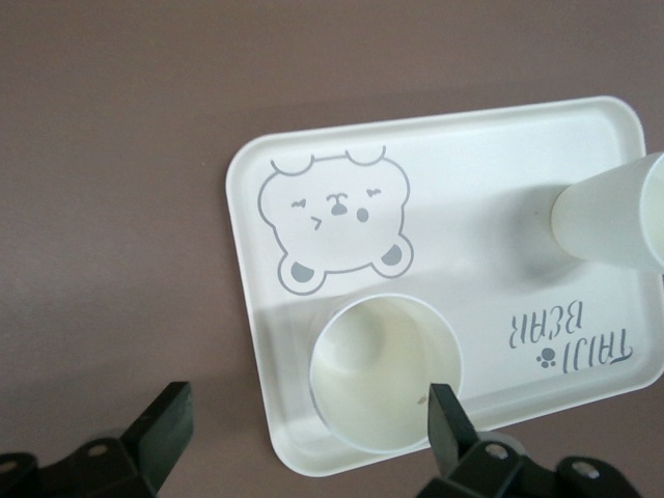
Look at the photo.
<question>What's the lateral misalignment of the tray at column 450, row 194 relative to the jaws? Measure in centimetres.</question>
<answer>Right: 9 cm</answer>
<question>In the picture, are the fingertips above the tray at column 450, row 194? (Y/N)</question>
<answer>N</answer>
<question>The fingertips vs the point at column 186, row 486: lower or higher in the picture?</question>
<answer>Higher</answer>
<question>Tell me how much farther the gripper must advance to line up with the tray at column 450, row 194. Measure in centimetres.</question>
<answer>About 13 cm</answer>
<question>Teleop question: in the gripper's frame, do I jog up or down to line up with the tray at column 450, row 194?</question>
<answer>Up</answer>
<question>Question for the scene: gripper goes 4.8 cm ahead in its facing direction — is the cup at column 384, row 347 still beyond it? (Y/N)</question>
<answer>Y</answer>
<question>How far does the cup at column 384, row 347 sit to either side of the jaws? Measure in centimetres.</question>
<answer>Right: 4 cm</answer>
